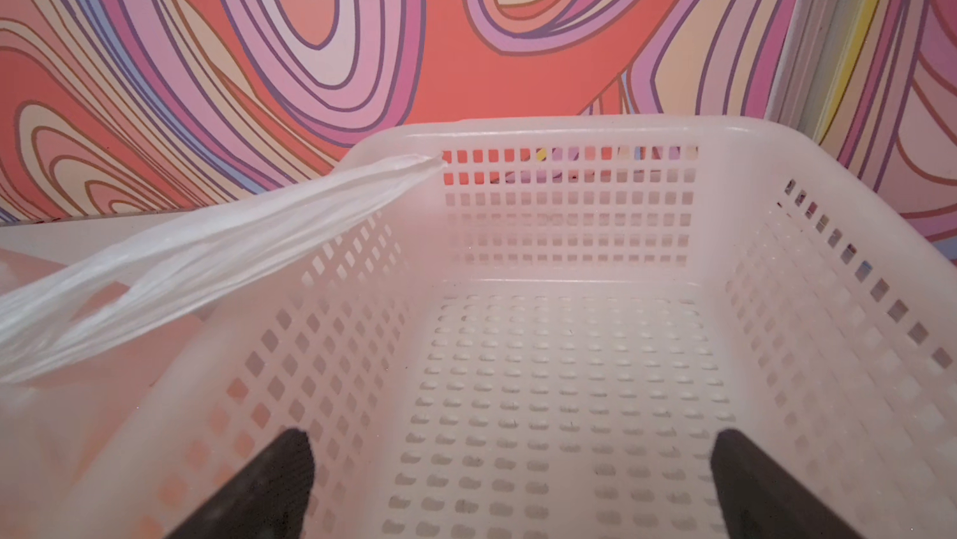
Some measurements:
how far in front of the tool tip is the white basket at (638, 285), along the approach 184 mm
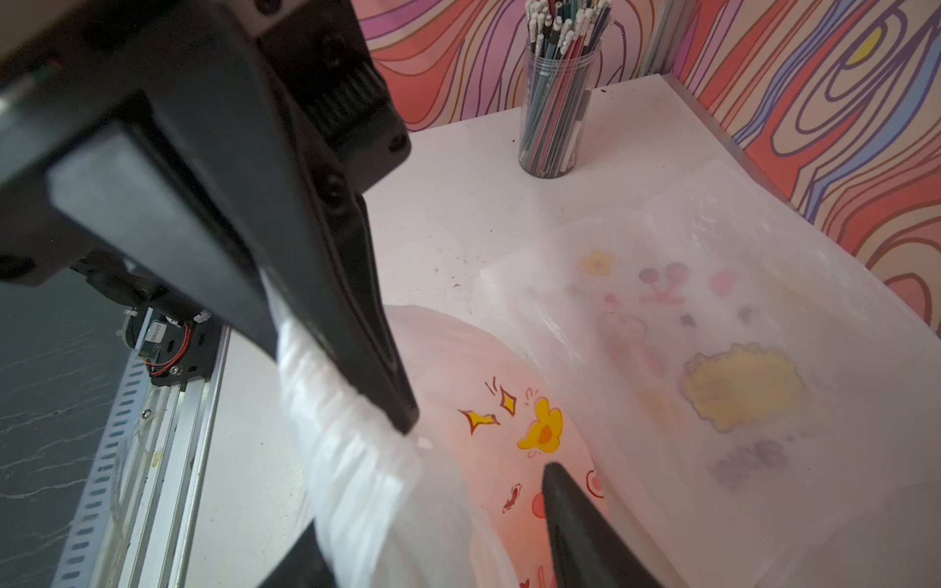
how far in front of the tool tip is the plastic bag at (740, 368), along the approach 199 mm
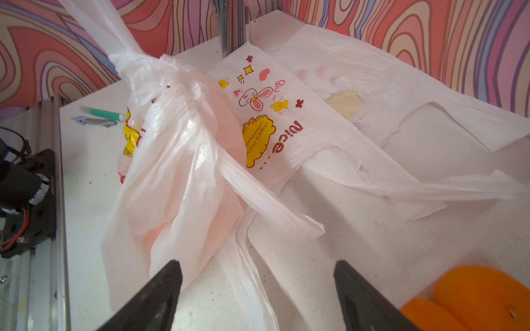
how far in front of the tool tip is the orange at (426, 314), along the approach 26 mm
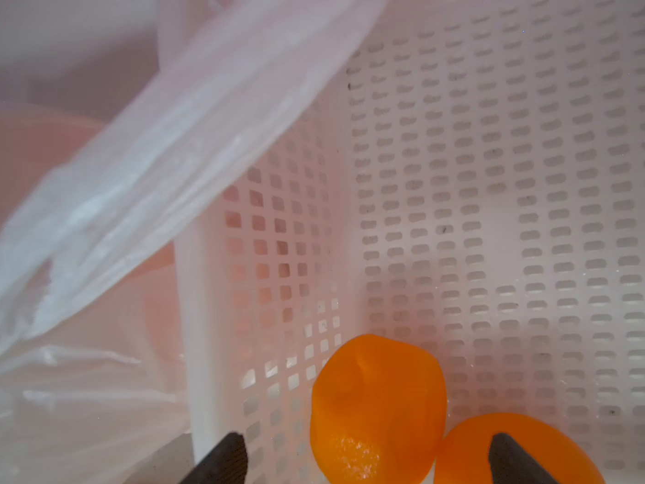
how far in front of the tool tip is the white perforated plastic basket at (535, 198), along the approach 120 mm
